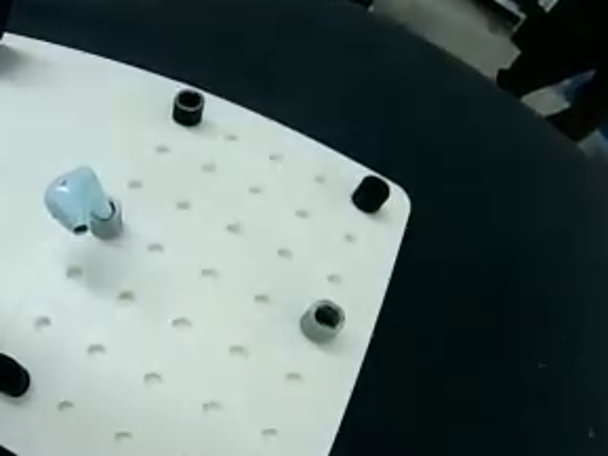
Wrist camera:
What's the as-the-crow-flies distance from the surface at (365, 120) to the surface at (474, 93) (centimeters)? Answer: 11.5 cm
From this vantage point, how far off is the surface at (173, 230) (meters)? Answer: 0.150 m
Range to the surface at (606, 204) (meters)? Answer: 0.292 m
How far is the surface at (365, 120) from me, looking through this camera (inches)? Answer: 8.8 in
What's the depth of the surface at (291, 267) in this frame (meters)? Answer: 0.156 m
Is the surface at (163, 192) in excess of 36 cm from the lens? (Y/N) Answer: N
